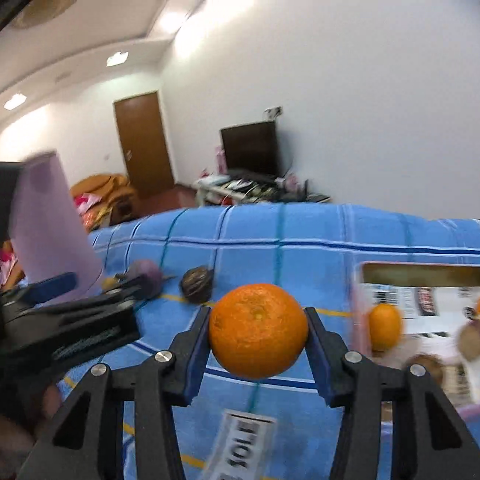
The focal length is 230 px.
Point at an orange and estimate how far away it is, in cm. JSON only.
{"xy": [258, 329], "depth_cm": 8.9}
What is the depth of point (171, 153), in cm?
393.3
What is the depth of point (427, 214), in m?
0.954
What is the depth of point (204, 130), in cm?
256.9
